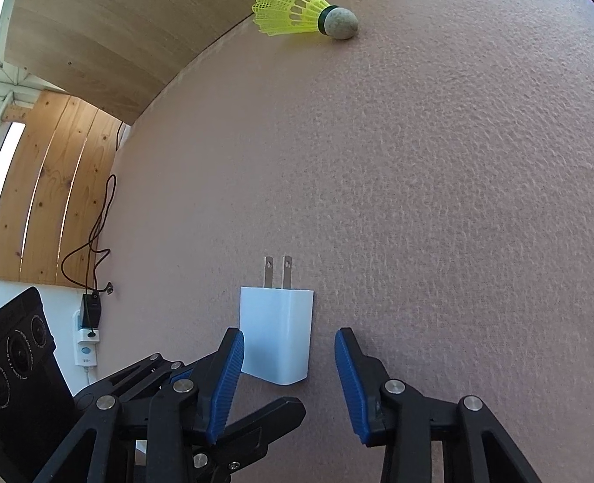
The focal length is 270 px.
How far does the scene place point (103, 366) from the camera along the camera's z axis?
1.218ft

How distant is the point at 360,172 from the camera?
13.2 centimetres

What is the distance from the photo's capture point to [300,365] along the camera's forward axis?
0.414 ft

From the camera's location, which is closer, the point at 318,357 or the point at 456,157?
the point at 456,157

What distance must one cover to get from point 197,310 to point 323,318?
114mm

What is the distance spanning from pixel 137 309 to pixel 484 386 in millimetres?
337

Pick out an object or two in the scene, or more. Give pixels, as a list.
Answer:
- wooden board (82,51)

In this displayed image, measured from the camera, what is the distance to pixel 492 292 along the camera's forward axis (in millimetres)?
86

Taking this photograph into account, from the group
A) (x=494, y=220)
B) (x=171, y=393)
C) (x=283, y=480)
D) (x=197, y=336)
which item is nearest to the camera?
(x=171, y=393)

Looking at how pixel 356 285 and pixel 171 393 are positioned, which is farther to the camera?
pixel 356 285

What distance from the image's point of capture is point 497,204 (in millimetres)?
90

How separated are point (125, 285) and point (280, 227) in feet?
0.917

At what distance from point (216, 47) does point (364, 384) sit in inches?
15.99

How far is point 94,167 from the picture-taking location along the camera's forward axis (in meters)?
0.470

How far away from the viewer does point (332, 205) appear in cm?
13.9

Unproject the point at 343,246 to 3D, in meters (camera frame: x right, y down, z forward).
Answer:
(0.023, 0.002, 0.132)

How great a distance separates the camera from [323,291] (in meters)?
0.133

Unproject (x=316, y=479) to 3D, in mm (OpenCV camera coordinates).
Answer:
(13, 136, 110)
